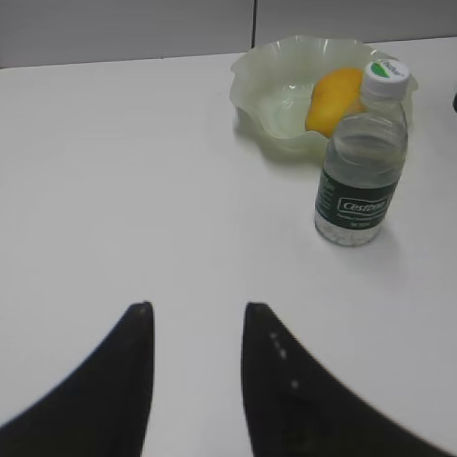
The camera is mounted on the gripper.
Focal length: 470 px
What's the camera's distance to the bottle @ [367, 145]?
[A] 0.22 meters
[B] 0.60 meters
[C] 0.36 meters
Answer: [C]
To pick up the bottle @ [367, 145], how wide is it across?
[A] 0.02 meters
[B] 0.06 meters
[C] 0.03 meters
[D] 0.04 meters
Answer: [B]
